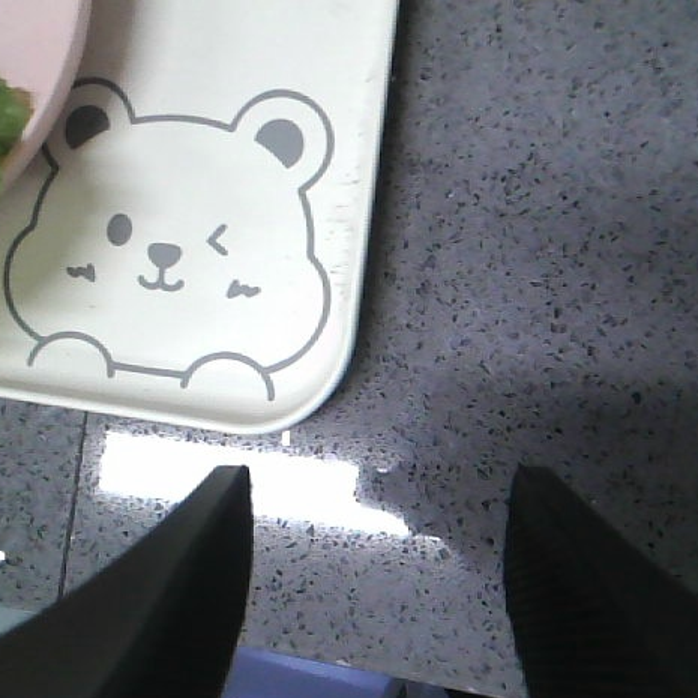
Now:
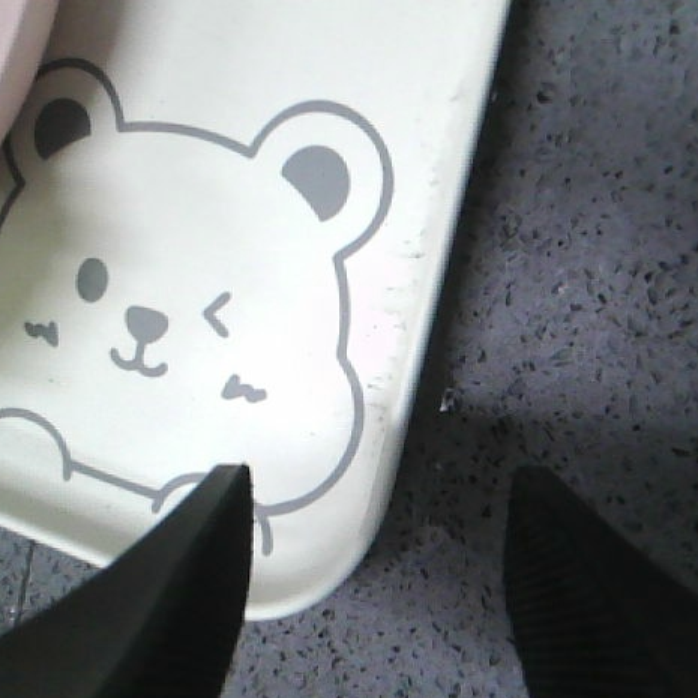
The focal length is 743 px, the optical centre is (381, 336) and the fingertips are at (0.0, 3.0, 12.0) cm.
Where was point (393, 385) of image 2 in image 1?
[349, 269]
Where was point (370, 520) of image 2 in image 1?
[341, 359]
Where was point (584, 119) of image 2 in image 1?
[452, 87]
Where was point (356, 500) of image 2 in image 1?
[331, 348]
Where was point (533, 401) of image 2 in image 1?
[442, 268]
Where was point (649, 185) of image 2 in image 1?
[496, 123]
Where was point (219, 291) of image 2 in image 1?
[218, 225]
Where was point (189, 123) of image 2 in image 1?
[184, 113]
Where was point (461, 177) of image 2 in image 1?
[378, 130]
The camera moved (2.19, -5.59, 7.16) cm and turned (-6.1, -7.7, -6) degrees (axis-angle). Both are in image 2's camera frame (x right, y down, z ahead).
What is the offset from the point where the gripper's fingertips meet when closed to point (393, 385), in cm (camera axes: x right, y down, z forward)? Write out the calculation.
Match in image 1: (349, 269)
Lens distortion: small
With the camera's turn undone = (349, 269) rotated by (6.1, 7.7, 6) degrees = (461, 190)
Shift in y = 190 - 385 = -195 px
Pixels from centre = 190 - 336 = -146 px
Depth = (focal length · move down - pixels from centre · move ahead) / shift = (743 · (-5.59) - (-146) · 7.16) / (-195) = (-4153.37 - (-1045.36)) / (-195) = -3108.01 / (-195) = 15.9 cm
Right of the camera = (x - centre x) · depth / focal length = (393 - 381) · 15.9 / 743 = 0.3 cm
Down from the camera = (y - centre y) · depth / focal length = (385 - 336) · 15.9 / 743 = 1.0 cm
From the fingertips = (right, down, depth) - fingertips = (0.3, 1.0, 15.9) - (0.0, 3.0, 12.0) = (0.3, -2.0, 3.9) cm
Between the fingers? no
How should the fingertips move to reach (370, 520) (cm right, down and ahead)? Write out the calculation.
Match in image 1: (341, 359)
Lens distortion: small
With the camera's turn undone = (341, 359) rotated by (6.1, 7.7, 6) degrees = (443, 281)
Shift in y = 281 - 520 = -239 px
Pixels from centre = 281 - 336 = -55 px
Depth = (focal length · move down - pixels from centre · move ahead) / shift = (743 · (-5.59) - (-55) · 7.16) / (-239) = (-4153.37 - (-393.8)) / (-239) = -3759.57 / (-239) = 15.7 cm
Right of the camera = (x - centre x) · depth / focal length = (370 - 381) · 15.7 / 743 = -0.2 cm
Down from the camera = (y - centre y) · depth / focal length = (520 - 336) · 15.7 / 743 = 3.9 cm
From the fingertips = (right, down, depth) - fingertips = (-0.2, 3.9, 15.7) - (0.0, 3.0, 12.0) = (-0.2, 0.9, 3.7) cm
Between the fingers? no
